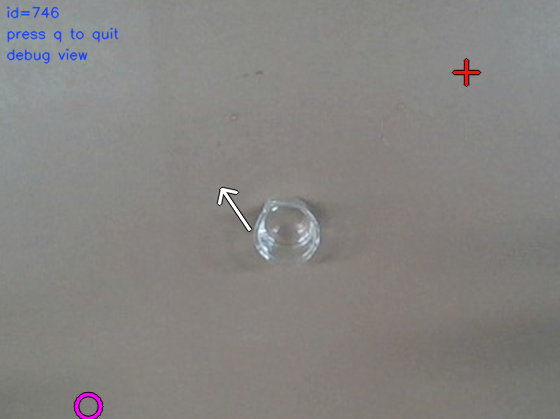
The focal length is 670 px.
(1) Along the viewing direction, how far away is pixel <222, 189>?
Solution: 54.7 cm
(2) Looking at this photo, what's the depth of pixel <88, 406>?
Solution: 57.7 cm
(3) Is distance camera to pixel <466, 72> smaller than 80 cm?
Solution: yes
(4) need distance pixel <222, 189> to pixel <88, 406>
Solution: 22.7 cm
